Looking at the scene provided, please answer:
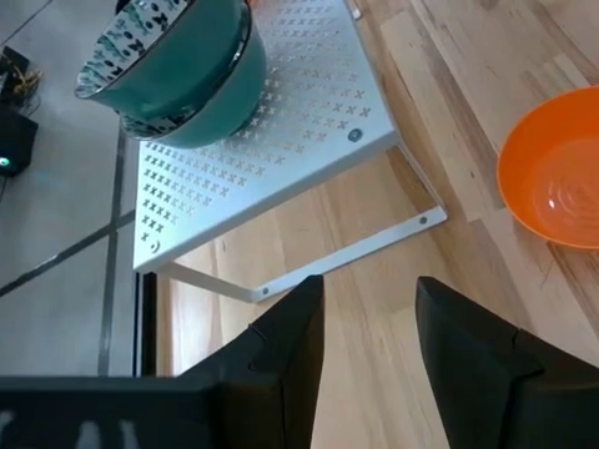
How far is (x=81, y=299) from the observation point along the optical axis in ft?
7.113

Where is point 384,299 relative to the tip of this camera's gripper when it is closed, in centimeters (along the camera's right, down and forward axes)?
(5.2, 4.4, 23.2)

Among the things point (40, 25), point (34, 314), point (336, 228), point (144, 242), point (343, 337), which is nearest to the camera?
point (144, 242)

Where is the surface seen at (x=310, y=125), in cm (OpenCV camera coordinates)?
(0.7, -6.5, 26.5)

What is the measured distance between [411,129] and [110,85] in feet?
0.892

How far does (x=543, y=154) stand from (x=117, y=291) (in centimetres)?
206.9

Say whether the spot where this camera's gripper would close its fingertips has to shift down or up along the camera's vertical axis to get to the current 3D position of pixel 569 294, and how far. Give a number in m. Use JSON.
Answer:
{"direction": "down", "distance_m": 0.029}

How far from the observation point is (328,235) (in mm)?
400

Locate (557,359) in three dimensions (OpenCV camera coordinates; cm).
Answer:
(4.1, 2.2, 6.0)

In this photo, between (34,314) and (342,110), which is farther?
(34,314)

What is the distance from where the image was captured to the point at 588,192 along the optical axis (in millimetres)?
273

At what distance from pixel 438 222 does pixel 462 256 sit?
37 mm

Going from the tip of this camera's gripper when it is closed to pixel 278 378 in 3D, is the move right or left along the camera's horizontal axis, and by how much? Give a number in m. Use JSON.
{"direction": "left", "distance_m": 0.024}

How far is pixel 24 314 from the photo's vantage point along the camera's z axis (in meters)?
2.436

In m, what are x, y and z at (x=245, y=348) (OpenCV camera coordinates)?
(-0.009, 0.020, 0.066)

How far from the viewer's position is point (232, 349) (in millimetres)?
66

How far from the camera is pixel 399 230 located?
35.4cm

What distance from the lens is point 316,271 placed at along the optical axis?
38.8 cm

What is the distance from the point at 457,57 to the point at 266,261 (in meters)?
0.286

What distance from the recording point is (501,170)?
0.910 ft

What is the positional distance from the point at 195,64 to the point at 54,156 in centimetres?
337.5

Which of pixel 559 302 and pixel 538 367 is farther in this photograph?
pixel 559 302

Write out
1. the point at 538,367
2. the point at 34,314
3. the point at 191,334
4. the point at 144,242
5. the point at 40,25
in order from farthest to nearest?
the point at 40,25, the point at 34,314, the point at 191,334, the point at 144,242, the point at 538,367

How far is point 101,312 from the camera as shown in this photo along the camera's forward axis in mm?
2033

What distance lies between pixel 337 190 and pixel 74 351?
206.9 cm

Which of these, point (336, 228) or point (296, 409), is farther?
point (336, 228)

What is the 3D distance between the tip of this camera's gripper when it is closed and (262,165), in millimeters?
184
